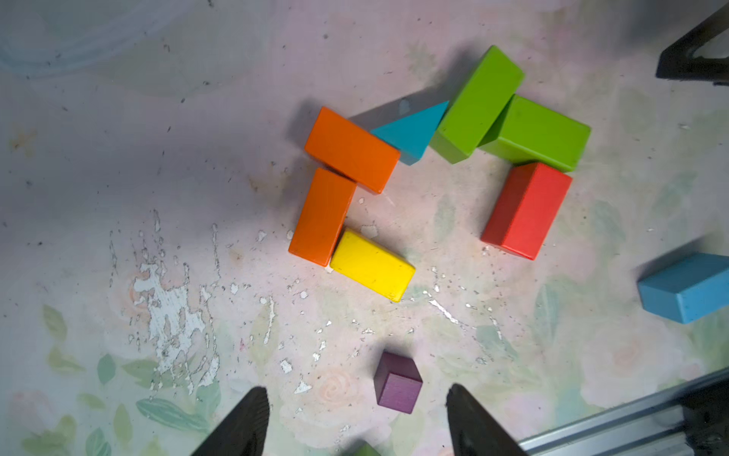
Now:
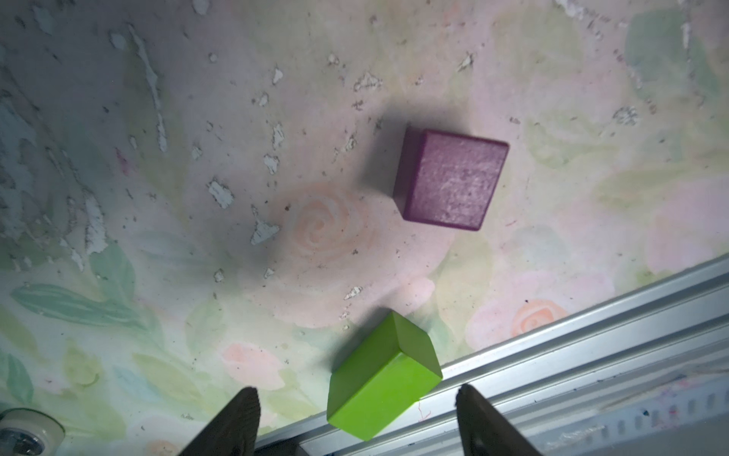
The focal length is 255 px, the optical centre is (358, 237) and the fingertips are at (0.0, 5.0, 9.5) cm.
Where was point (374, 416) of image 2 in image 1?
out of view
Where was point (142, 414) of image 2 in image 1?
out of view
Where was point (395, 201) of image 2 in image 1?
[374, 385]
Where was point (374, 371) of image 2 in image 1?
out of view
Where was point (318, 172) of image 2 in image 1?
[338, 363]
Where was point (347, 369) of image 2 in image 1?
out of view
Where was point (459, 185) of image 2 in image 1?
[403, 394]
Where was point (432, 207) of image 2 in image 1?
[390, 400]
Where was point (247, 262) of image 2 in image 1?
[288, 402]
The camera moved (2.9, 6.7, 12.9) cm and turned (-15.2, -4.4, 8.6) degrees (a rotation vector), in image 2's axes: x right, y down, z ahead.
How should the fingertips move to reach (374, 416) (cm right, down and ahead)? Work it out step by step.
Match in image 1: out of view, so can't triangulate
Depth: about 13.2 cm
Right of the camera: about 0.8 cm
Down from the camera: about 8.6 cm
Offset = (right, down, depth) - fingertips = (0.8, 8.6, 13.2) - (0.0, 5.0, 9.5) = (0.8, 3.6, 3.7) cm
Between the fingers? no
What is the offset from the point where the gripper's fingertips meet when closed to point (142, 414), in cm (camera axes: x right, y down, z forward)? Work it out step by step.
Match in image 1: out of view, so can't triangulate
Depth: about 17.4 cm
Right of the camera: about -14.8 cm
Down from the camera: about 11.3 cm
Offset = (right, down, depth) - fingertips = (-14.8, 11.3, 17.4) - (0.0, 5.0, 9.5) = (-14.8, 6.3, 7.9) cm
Between the fingers? no
